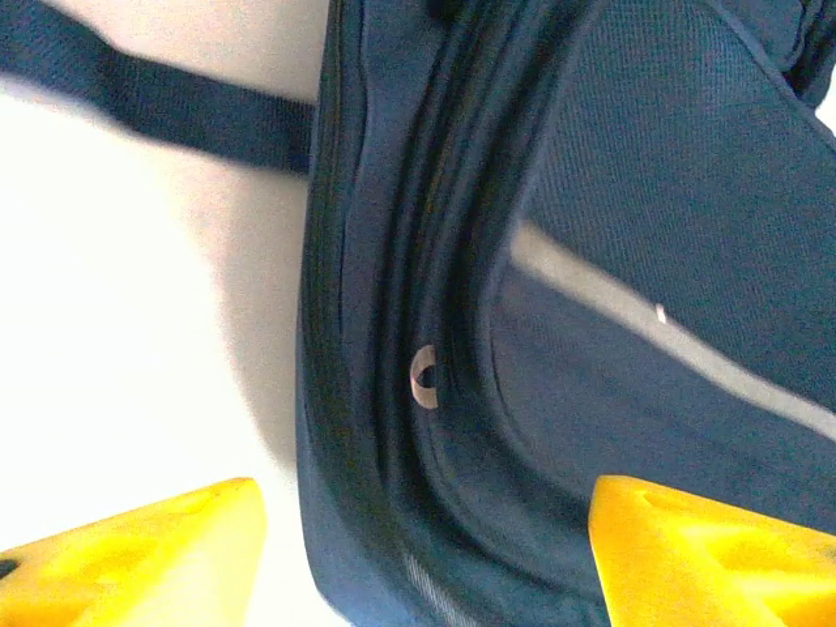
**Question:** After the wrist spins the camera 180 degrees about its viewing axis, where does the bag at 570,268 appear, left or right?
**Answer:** Left

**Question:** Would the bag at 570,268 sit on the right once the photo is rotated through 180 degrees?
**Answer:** No

